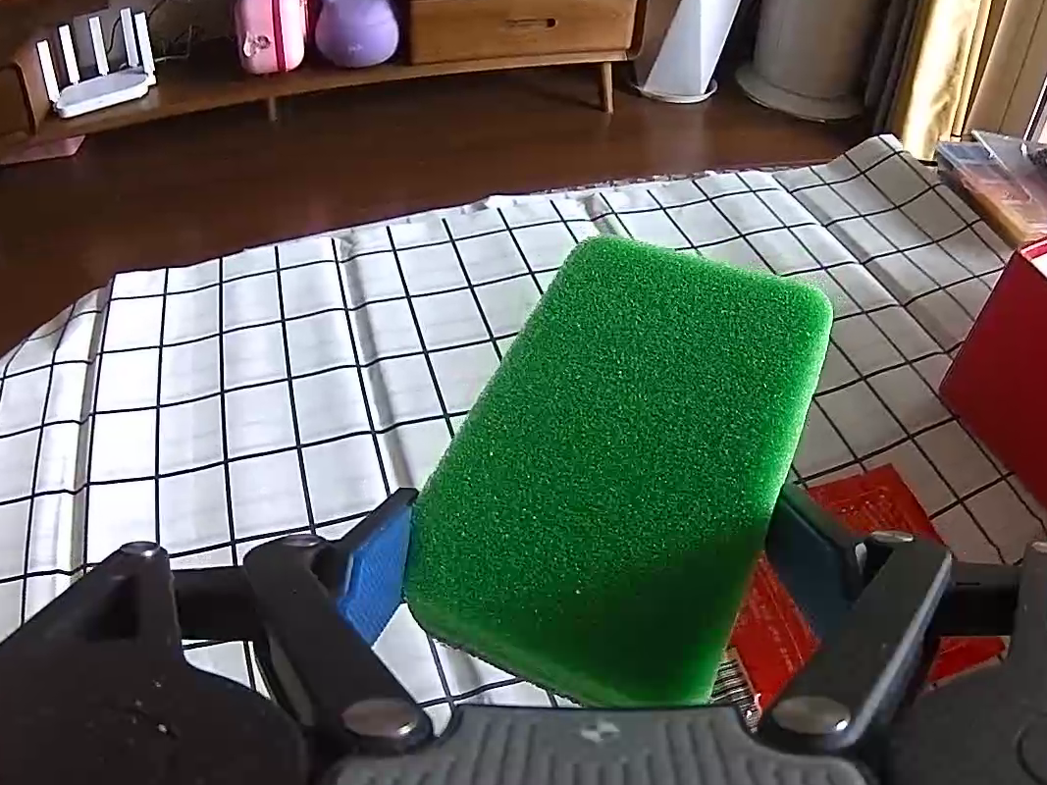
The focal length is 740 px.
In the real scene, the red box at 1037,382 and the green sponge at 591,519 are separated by 30.2 cm, point to point.
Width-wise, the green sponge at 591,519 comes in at 6.4 cm.
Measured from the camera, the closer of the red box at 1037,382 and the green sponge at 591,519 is the green sponge.
